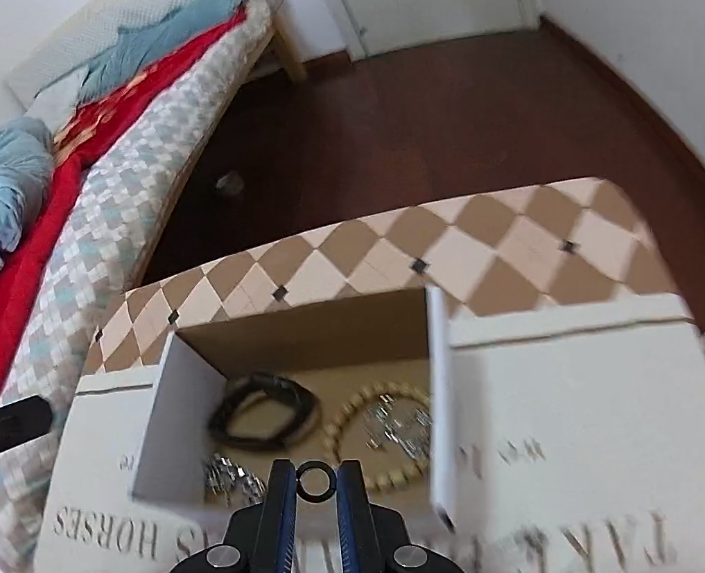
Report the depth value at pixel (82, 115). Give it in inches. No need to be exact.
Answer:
About 56 in.
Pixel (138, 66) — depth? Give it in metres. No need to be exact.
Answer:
About 1.40 m.
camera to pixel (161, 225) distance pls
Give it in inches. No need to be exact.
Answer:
About 28 in.
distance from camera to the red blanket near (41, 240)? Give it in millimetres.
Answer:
About 565 mm.
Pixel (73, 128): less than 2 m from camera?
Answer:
Yes.
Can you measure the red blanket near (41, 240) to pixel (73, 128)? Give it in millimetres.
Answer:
About 1087 mm.
